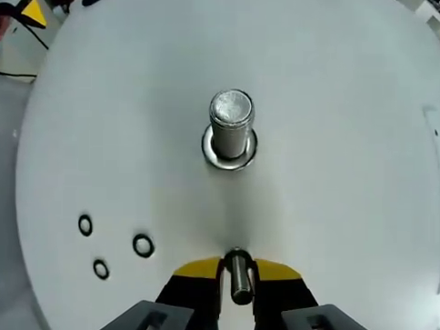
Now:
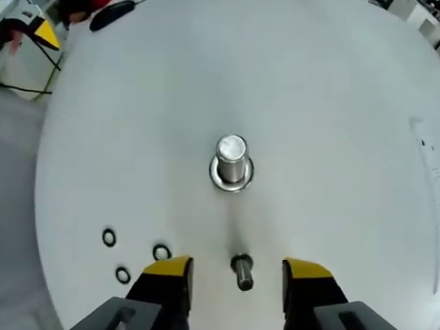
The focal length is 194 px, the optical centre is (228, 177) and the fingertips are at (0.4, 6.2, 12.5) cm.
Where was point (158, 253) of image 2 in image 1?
[138, 245]
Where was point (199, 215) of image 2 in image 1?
[188, 200]
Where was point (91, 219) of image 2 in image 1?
[70, 205]
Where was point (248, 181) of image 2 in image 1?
[250, 158]
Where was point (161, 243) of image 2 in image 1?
[142, 232]
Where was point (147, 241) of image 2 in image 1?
[127, 230]
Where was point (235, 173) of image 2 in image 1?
[235, 144]
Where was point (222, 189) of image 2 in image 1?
[217, 167]
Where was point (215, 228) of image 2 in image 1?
[206, 215]
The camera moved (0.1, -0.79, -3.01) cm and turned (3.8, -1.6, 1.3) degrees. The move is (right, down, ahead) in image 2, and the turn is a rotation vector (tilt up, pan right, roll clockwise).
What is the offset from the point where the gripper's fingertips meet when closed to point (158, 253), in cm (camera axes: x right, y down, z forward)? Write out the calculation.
Match in image 1: (138, 245)
Lens distortion: too large to triangulate
Depth by eye: about 15.8 cm
Right of the camera: about -6.4 cm
Down from the camera: about 7.0 cm
From the fingertips = (right, down, depth) - fingertips = (-6.4, 7.0, 15.8) - (0.4, 6.2, 12.5) = (-6.8, 0.8, 3.3) cm
Between the fingers? no
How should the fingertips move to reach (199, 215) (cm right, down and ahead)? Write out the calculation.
Match in image 1: (188, 200)
Lens distortion: small
Corrected for the turn = (188, 200) rotated by (-3.8, 1.6, -1.3) degrees = (194, 214)
Parallax in x = 194 - 199 = -5 px, too small to triangulate
Depth by eye: about 16.6 cm
Right of the camera: about -2.6 cm
Down from the camera: about 3.4 cm
From the fingertips = (right, down, depth) - fingertips = (-2.6, 3.4, 16.6) - (0.4, 6.2, 12.5) = (-3.0, -2.8, 4.1) cm
Between the fingers? no
